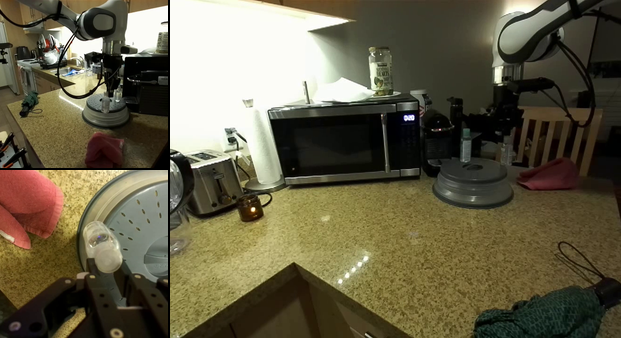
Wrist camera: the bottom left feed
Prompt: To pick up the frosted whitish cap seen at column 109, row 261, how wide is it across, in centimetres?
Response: Around 2.4 centimetres.

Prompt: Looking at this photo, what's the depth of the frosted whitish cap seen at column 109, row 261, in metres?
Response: Around 0.152 metres.

